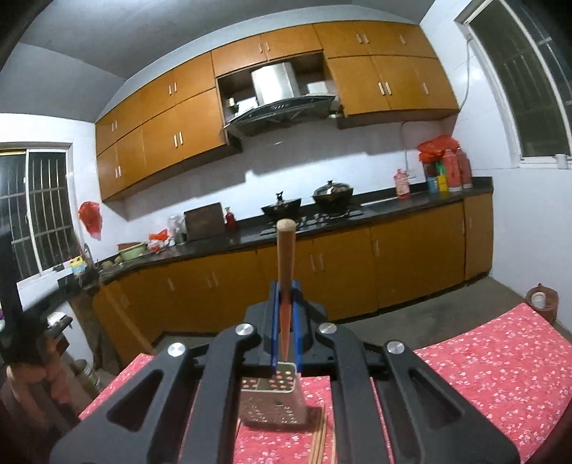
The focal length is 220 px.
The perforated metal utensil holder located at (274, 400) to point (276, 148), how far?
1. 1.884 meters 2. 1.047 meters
1. 1.884 meters
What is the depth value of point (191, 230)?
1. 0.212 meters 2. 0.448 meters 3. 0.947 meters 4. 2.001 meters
4. 2.001 meters
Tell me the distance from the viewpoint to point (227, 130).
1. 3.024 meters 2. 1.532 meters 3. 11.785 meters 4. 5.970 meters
2. 1.532 meters
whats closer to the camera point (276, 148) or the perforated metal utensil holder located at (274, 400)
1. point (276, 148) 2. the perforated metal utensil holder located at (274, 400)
2. the perforated metal utensil holder located at (274, 400)
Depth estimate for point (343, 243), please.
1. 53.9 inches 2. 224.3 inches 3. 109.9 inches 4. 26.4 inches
1. 53.9 inches
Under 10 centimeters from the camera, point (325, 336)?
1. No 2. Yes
2. Yes
